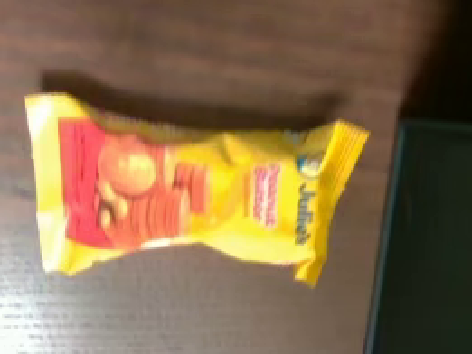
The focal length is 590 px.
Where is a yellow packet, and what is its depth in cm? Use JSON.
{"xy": [147, 185], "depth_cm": 20.7}
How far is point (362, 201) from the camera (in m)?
0.262
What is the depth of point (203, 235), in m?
0.213
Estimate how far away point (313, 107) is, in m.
0.248
